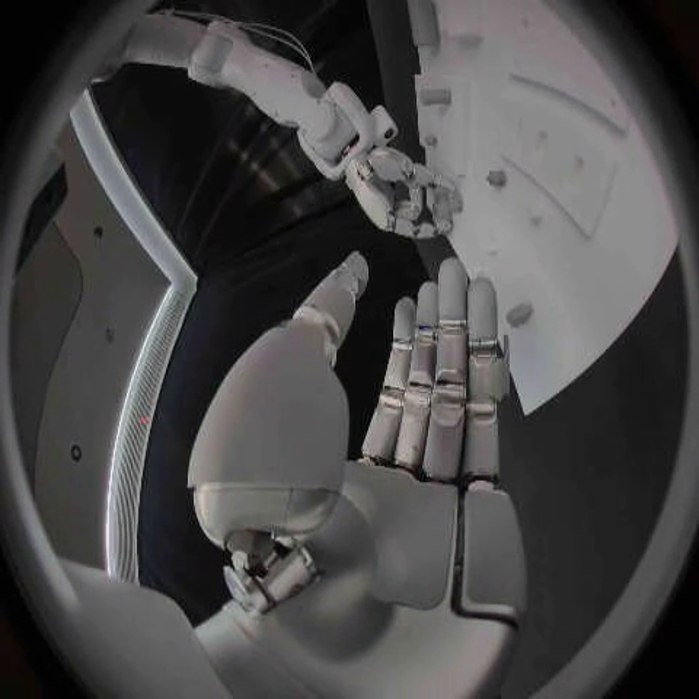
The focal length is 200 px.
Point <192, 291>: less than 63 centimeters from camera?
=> no
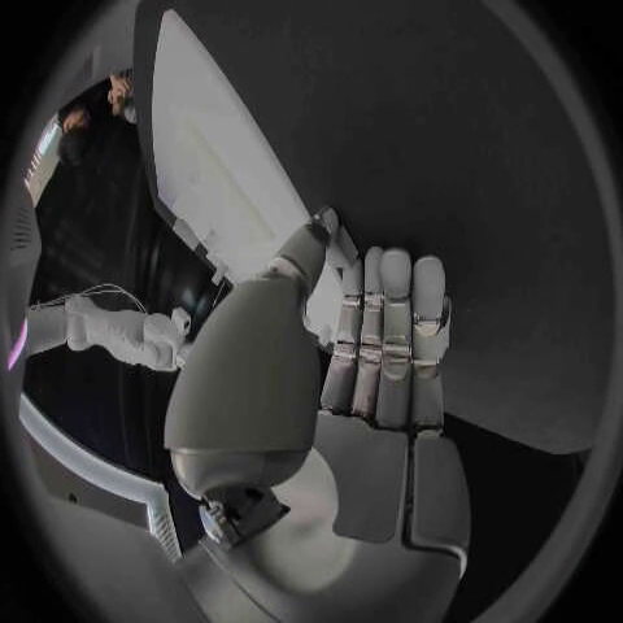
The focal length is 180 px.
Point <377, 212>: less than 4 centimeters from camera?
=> no
